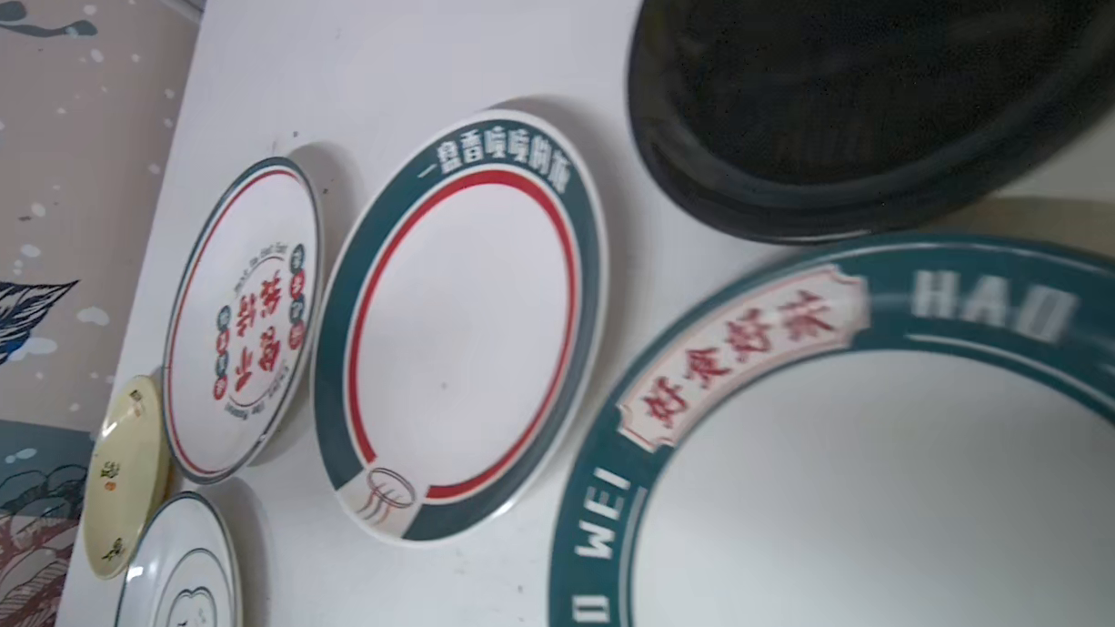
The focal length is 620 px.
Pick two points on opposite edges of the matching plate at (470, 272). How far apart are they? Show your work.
True span ≈ 17.5 cm
Edges: (404, 540), (517, 112)
Span in the image = √((517 - 404)² + (540 - 112)²) = 443 px
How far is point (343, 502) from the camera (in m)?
0.285
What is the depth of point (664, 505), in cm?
19.7
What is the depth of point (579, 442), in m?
0.229
